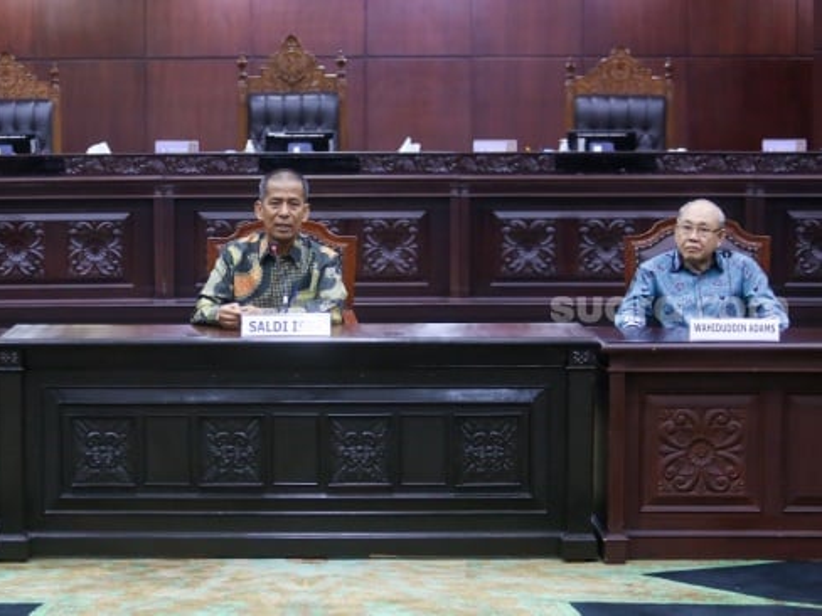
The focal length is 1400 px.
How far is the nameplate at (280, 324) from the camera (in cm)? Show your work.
Edge pixels: (240, 325), (331, 325)
Real size ~ 26.2 cm
Size in the image = 331 - 240 = 91 px
Distance from the camera = focal length * real size / size in the image = 1400 * 26.2 / 91 = 403.1 cm
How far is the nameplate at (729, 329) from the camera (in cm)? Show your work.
Edge pixels: (688, 330), (781, 330)
Real size ~ 26.4 cm
Size in the image = 781 - 688 = 93 px
Distance from the camera = focal length * real size / size in the image = 1400 * 26.4 / 93 = 397.4 cm
